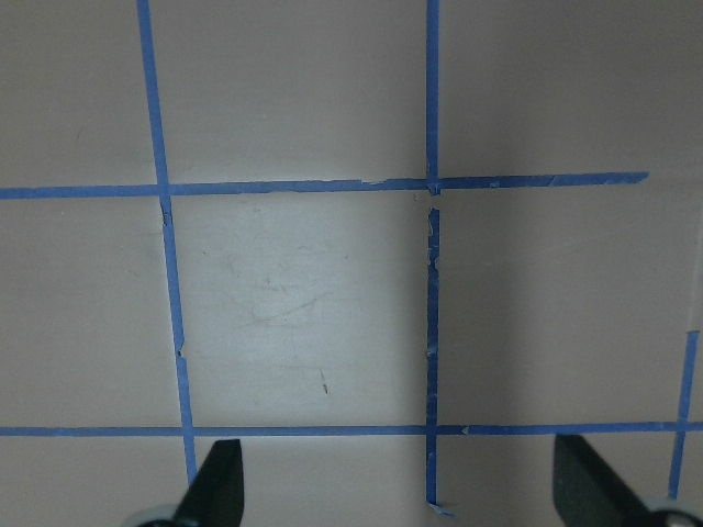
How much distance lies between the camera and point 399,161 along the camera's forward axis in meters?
0.442

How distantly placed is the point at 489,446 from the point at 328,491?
16.8 cm

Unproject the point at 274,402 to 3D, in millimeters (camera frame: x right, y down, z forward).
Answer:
(-80, 137, 496)

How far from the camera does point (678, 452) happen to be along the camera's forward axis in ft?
1.633

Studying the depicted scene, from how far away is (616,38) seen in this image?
416 mm

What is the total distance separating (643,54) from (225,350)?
17.65 inches

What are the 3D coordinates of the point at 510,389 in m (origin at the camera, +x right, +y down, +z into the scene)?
(0.148, 0.122, 0.487)

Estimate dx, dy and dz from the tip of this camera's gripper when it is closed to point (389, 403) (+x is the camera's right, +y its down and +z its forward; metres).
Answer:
(0.020, 0.078, 0.333)

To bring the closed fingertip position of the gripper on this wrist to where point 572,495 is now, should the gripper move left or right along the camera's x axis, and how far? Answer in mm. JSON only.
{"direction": "right", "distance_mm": 45}

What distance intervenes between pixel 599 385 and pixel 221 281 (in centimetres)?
37.0

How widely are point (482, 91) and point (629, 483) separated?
1.345 feet

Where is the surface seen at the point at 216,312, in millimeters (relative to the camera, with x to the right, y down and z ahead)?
(-131, 47, 477)

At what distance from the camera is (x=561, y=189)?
0.444 m

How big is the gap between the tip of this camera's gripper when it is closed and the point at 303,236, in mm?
315

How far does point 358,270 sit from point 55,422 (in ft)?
1.122

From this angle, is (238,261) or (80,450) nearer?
(238,261)

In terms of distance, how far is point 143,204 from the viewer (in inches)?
17.93

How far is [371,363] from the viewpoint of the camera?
484mm

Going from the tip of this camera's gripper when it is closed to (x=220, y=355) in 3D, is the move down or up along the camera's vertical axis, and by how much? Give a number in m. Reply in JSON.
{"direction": "down", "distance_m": 0.030}

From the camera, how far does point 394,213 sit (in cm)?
45.2

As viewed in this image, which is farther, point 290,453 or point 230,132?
point 290,453

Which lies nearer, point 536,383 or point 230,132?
point 230,132

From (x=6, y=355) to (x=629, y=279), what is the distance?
594 millimetres

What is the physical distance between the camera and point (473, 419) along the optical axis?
0.495m

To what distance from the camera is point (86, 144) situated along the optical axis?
44.5 cm
